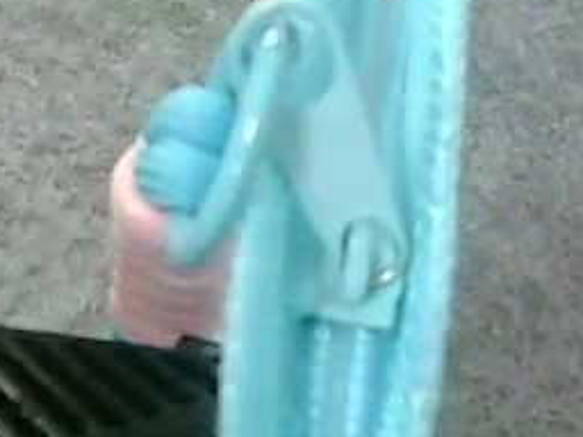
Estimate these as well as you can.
What's the camera depth reading for the pouch at pixel [326, 271]? Don't use digits. eleven centimetres
Is distance camera to the point at [288, 187] smaller than 4 centimetres? Yes or no? no
What depth would a depth sensor at the camera report for the point at [69, 176]? Don't use digits. thirty-two centimetres
please estimate depth for the point at [87, 365]
Don't use digits. twelve centimetres
